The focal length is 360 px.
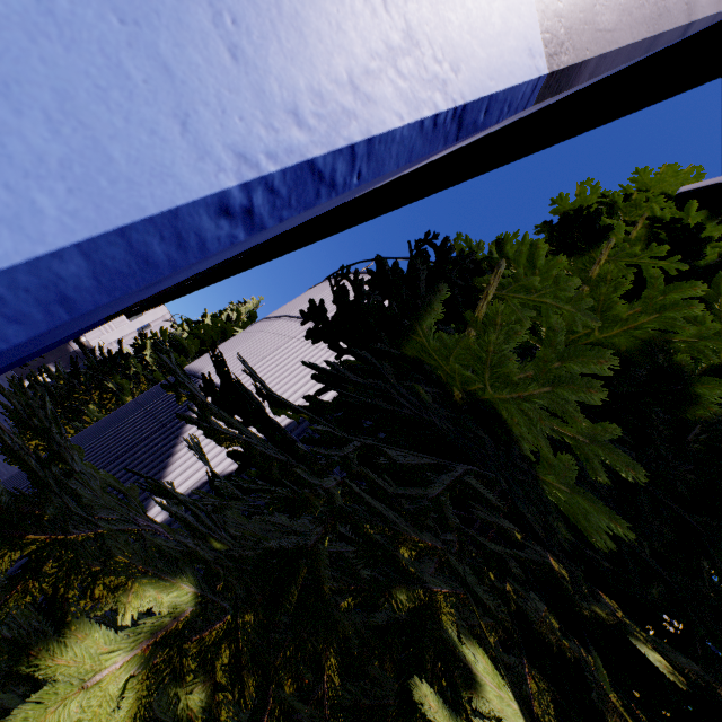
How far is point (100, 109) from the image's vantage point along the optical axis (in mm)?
311

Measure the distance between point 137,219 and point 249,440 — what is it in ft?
11.3

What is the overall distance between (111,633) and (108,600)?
128mm

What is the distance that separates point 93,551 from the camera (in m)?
1.62

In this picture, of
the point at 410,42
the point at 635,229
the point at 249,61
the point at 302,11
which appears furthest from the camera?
the point at 635,229

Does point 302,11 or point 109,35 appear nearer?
point 109,35

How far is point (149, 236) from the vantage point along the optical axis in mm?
349

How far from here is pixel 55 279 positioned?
0.31 meters

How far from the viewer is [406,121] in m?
0.55

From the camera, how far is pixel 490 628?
9.07 ft

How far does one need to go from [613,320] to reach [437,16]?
102 inches

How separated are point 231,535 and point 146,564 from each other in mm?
1304

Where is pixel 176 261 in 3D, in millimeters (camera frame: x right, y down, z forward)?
(-199, -108, 390)

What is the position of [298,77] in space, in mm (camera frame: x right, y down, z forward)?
(-75, -339, 432)

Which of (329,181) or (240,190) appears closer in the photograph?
(240,190)

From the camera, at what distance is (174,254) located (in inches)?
15.1

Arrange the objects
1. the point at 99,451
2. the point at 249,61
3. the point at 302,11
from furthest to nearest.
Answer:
the point at 99,451
the point at 302,11
the point at 249,61

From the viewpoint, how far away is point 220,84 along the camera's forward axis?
1.23 ft

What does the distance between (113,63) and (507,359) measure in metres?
1.85

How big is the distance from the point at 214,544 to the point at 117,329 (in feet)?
149

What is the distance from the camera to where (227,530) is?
3082mm

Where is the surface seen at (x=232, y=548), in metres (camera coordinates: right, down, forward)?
(-0.96, 1.40, 2.69)

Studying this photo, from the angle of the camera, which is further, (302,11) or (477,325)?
(477,325)
